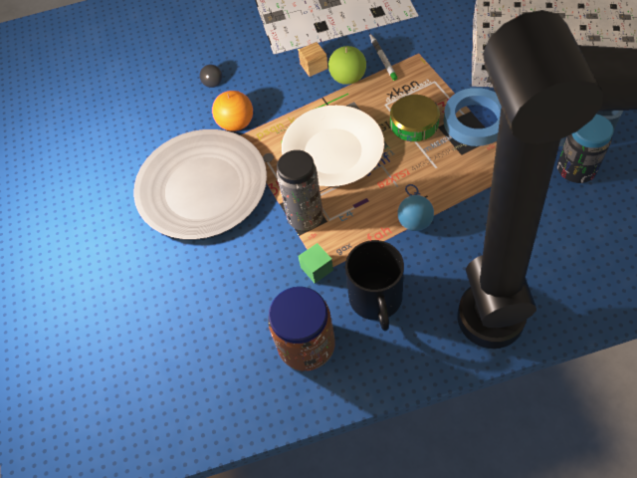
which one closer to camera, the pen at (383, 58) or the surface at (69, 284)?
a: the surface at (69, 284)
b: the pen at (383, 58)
a: the surface at (69, 284)
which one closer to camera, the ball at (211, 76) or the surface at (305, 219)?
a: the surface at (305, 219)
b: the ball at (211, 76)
a: the surface at (305, 219)
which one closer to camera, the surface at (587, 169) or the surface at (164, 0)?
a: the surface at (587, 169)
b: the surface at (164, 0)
a: the surface at (587, 169)
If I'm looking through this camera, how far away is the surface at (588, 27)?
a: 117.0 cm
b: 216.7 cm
a: 117.0 cm
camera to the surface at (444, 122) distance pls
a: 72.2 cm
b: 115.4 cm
b: 115.4 cm
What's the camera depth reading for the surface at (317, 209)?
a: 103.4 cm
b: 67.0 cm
a: 103.4 cm
